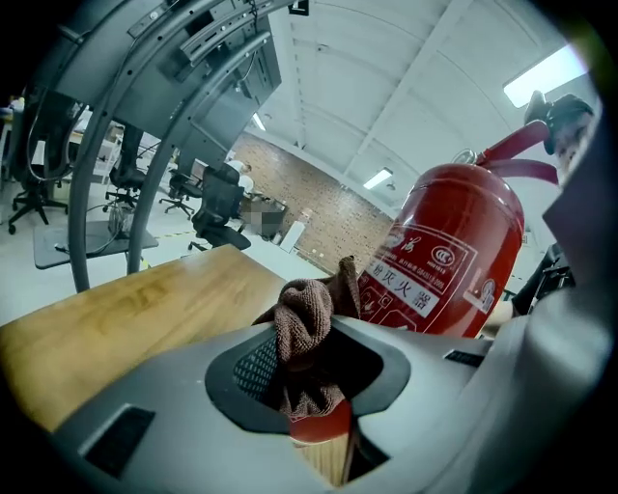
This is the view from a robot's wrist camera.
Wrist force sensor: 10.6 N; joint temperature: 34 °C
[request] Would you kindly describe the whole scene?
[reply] A gripper is in the foreground with a bunched brown cloth at its opening, next to a red fire extinguisher and a wooden surface. Behind them are office chairs, dark frames and a brick wall. Bright lights hang from a pale ceiling.
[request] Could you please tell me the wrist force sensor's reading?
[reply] 10.6 N
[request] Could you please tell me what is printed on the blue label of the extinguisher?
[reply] The label isn't blue; its printing is white on the red body, and it includes Chinese characters.
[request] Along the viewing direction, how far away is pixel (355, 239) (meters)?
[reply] 4.11 meters.
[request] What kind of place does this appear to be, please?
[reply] An office or lab workspace
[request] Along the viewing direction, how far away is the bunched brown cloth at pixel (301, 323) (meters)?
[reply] 0.09 meters.
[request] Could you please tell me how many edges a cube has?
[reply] A cube has twelve edges.
